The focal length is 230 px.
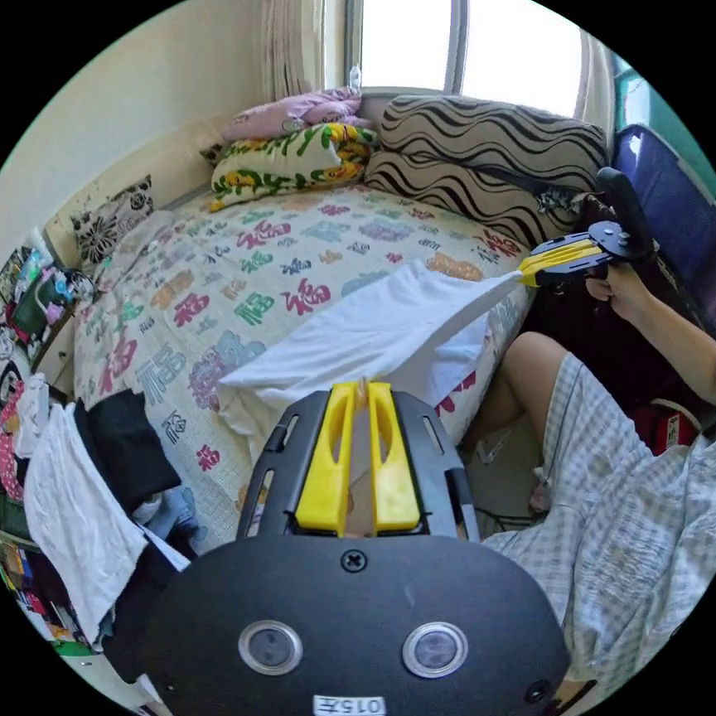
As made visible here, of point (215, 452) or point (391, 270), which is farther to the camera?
point (391, 270)

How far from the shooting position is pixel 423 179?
0.864m

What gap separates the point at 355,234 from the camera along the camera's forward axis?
72.2 centimetres

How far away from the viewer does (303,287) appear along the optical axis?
56.7cm

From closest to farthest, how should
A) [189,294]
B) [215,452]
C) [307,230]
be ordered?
[215,452], [189,294], [307,230]

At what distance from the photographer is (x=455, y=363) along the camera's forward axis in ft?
1.455

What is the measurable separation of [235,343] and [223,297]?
19.1 centimetres

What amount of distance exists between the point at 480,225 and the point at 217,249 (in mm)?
1057

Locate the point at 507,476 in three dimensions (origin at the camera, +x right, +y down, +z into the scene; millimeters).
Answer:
(632, 485, 773)

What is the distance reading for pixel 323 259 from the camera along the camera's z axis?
2.077 ft

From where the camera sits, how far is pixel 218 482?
0.327 metres

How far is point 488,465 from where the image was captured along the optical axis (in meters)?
0.807

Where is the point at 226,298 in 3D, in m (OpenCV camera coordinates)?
(-0.356, -0.167, 0.569)

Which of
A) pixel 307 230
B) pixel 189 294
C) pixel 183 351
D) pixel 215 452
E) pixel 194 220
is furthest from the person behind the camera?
pixel 194 220

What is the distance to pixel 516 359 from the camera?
1.518ft

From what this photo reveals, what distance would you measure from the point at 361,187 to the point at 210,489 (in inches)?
53.08

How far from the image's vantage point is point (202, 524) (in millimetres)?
286

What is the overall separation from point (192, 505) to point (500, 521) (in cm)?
100.3

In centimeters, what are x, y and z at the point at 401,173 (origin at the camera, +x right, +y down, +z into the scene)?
(20.0, -87.5, 90.0)

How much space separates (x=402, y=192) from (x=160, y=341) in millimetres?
1148

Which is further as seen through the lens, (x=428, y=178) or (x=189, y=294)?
(x=428, y=178)

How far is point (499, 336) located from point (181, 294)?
3.028ft
